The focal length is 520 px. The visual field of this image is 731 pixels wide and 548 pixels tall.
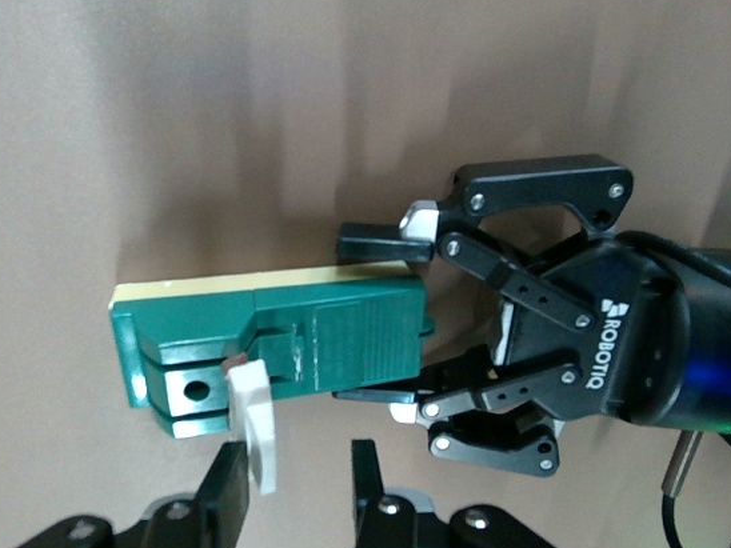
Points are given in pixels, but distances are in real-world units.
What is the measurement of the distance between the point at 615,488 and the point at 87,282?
335mm

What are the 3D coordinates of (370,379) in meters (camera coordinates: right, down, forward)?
(0.002, 0.044, 0.213)

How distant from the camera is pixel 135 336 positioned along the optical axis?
0.181 metres

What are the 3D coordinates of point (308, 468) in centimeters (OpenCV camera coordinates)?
(-2.9, 10.1, 26.3)

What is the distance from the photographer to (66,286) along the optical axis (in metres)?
0.194

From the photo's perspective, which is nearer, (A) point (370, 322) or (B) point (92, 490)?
(A) point (370, 322)

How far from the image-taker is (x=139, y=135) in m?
0.181

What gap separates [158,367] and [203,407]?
2.2 cm

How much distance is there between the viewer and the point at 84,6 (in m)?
0.162

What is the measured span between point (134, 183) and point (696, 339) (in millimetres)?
208

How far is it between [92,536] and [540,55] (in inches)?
8.54

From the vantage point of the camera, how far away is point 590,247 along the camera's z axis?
0.634 feet

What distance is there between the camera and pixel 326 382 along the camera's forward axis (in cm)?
20.6

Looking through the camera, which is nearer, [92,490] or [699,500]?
[92,490]

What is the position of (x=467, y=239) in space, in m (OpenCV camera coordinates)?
(0.037, -0.013, 0.190)

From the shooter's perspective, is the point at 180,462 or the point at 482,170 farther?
the point at 180,462

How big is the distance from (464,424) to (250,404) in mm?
120

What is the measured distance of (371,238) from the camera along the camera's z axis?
0.644 feet

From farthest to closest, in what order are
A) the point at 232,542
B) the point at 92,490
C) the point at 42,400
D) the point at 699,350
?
the point at 92,490 > the point at 42,400 > the point at 699,350 > the point at 232,542

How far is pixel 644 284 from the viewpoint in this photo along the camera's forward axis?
194mm

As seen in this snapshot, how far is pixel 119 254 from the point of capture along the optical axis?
19.5 cm

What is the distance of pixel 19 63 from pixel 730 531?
0.525 meters

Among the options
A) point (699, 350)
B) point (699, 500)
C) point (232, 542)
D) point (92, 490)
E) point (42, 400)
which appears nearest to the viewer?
point (232, 542)
